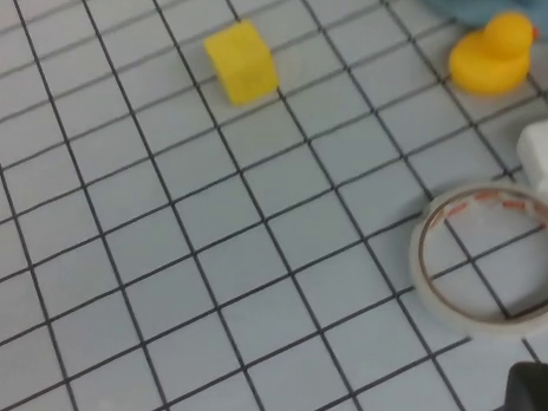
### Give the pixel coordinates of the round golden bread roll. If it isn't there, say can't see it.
can't see it

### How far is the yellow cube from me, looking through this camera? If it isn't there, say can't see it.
The depth is 470 mm.

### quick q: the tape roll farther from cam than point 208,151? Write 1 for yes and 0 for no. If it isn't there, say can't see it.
0

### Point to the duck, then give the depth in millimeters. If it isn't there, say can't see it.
490,53, 445 mm

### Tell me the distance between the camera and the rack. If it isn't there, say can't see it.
can't see it

